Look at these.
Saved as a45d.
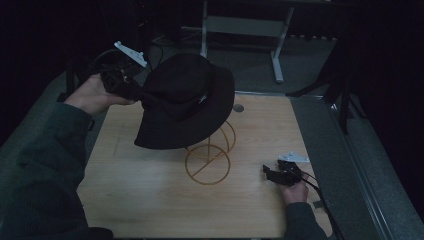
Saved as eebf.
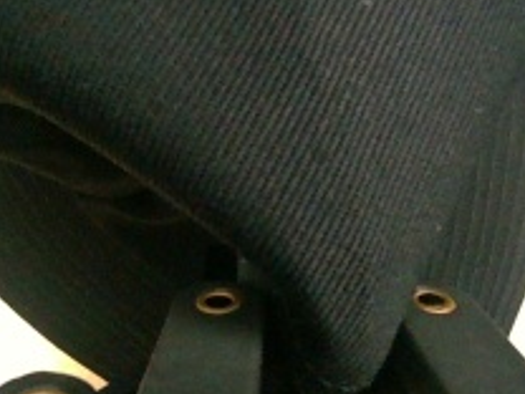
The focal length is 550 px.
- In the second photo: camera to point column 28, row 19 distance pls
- Roughly 0.064 meters.
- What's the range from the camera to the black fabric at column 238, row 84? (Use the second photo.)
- 0.065 meters, roughly.
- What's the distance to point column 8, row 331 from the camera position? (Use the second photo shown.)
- I'd say 0.371 meters.
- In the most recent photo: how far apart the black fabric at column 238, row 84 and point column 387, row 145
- Best guess: 0.020 meters.
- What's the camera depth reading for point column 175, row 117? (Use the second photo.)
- Somewhere near 0.065 meters.
